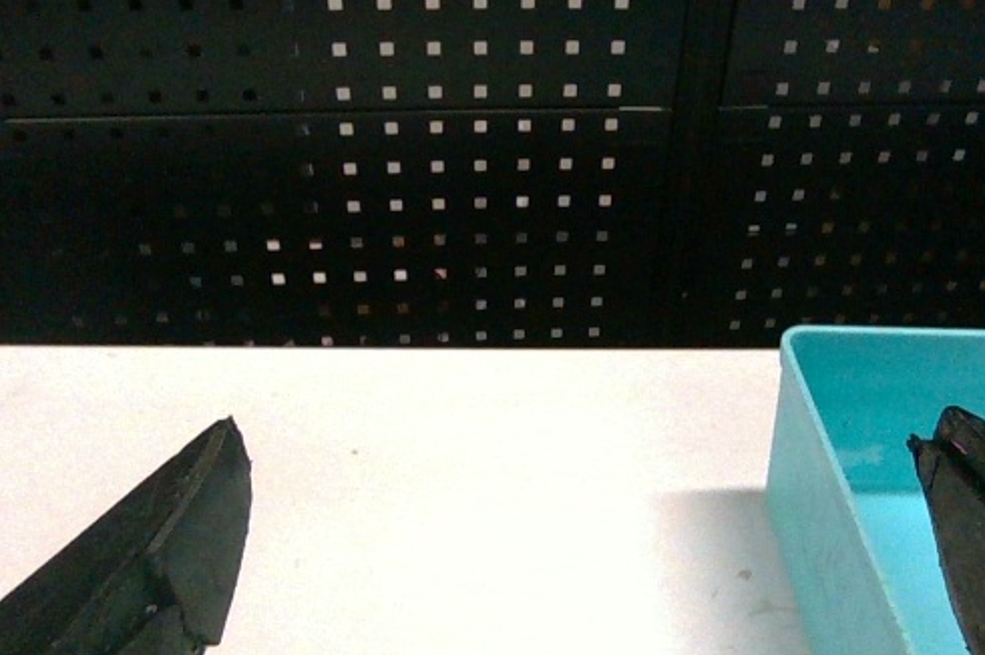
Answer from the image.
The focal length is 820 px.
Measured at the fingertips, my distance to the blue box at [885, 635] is 200 mm.
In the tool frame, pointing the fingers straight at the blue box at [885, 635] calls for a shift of 104 mm right and 152 mm down.
